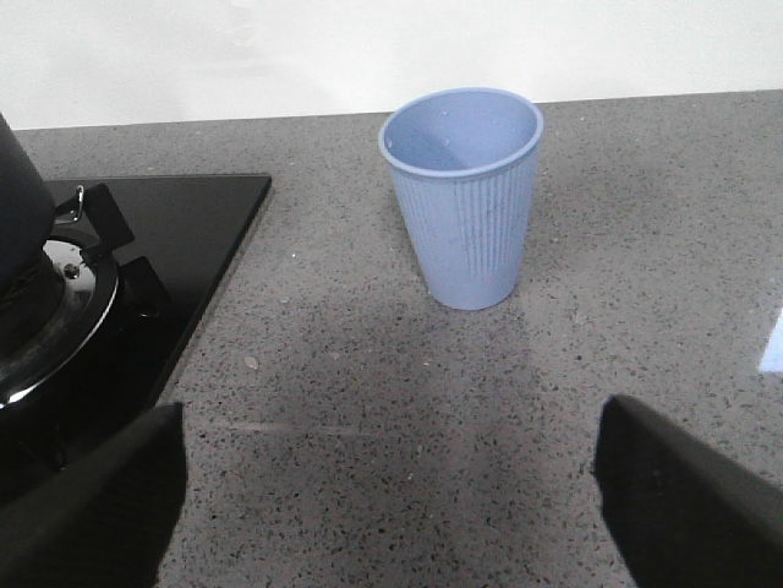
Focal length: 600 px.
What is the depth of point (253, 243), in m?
0.435
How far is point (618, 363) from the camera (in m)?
0.312
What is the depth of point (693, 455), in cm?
9.0
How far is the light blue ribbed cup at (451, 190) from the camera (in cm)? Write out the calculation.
Real size ≈ 11.8 cm
Opposite edges: (435, 296), (467, 88)
Size in the image = √((467 - 435)² + (296 - 88)²) = 210 px
Depth = focal length · real size / size in the image = 600 · 11.8 / 210 = 33.7 cm
